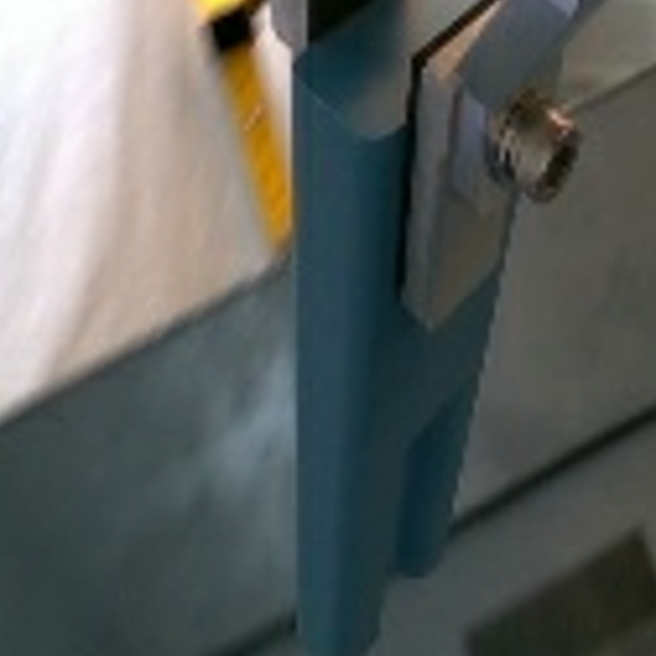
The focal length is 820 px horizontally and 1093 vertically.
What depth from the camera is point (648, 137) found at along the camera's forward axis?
27.07 inches

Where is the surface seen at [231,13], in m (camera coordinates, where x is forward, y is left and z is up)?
(0.645, 0.075, 0.183)

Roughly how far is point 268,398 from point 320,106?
0.52 m

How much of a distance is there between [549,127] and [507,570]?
1.572 feet

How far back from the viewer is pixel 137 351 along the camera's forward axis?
2.196ft

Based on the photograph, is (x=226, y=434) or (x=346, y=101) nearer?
(x=346, y=101)

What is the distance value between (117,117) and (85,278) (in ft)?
0.35

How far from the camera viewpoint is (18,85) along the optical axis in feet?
2.22

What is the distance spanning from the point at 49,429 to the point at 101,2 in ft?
0.87

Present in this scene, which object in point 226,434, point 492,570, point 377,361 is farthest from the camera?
point 226,434

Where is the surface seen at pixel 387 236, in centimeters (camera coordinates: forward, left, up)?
(13.8, -1.0, 1.1)

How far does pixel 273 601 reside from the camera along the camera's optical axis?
0.60 meters

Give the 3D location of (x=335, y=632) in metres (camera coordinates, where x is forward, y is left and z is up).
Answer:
(0.220, -0.002, -0.062)

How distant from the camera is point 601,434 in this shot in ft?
2.02

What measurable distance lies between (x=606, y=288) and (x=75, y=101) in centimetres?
45.0

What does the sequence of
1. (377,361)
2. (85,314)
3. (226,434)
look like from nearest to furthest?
(377,361)
(226,434)
(85,314)

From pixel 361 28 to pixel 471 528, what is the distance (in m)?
0.51

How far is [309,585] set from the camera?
21.6 centimetres

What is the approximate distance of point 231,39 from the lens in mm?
668

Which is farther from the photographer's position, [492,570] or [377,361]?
[492,570]

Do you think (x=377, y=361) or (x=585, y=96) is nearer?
(x=377, y=361)

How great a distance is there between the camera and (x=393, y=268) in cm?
14.5

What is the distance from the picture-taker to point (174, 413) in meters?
0.65
